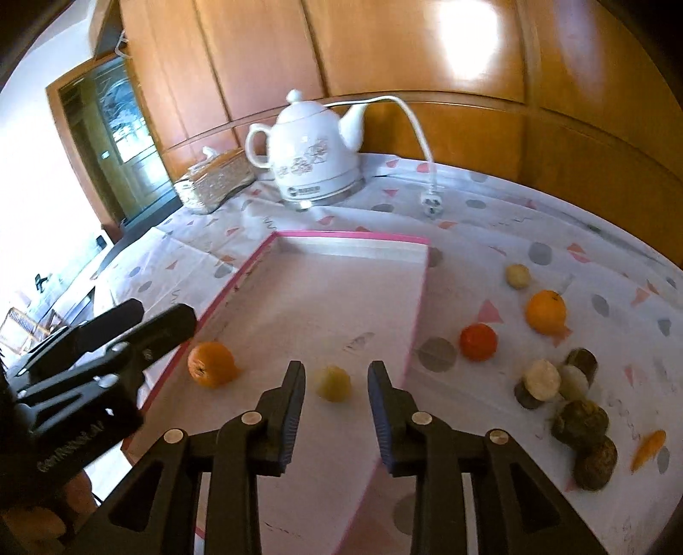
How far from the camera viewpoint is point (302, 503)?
13.0cm

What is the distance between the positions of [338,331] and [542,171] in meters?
0.40

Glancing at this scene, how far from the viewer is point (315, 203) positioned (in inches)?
15.96

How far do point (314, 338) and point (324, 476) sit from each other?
0.12m

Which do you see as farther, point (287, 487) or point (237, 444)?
point (287, 487)

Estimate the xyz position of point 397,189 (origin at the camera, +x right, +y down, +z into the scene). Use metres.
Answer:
(0.100, -0.177, 0.394)

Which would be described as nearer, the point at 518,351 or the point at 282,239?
the point at 518,351

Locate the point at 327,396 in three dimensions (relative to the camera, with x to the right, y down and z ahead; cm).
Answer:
(-0.6, 6.8, 17.3)

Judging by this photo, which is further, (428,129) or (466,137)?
(428,129)

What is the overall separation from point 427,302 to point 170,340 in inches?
7.97

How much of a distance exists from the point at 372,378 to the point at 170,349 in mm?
91

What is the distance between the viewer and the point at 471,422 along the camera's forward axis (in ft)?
0.49

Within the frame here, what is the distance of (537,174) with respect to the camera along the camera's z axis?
0.941 feet

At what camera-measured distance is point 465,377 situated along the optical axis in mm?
174

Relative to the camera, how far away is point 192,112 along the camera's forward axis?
67.1 centimetres

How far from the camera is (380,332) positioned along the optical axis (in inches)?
8.39

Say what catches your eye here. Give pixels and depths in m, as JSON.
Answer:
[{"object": "small pale fruit", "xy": [518, 276], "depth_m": 0.209}, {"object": "small yellow fruit", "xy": [333, 382], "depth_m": 0.170}, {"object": "red-orange fruit", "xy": [478, 341], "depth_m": 0.172}]

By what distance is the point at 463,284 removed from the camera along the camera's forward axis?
232 mm
